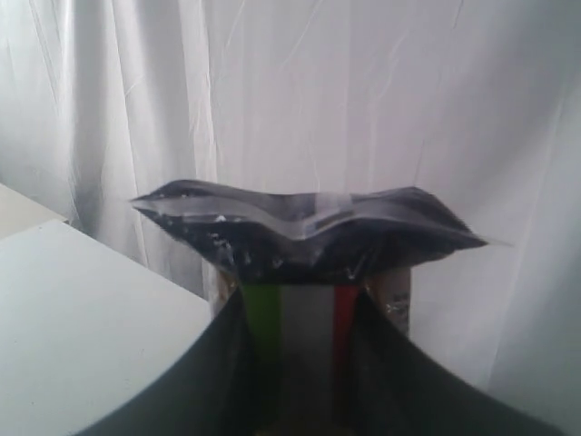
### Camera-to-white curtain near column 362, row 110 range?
The depth is 24 in.

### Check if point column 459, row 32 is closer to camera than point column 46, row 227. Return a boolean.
true

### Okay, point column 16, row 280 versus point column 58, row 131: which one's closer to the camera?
Point column 16, row 280 sits closer.

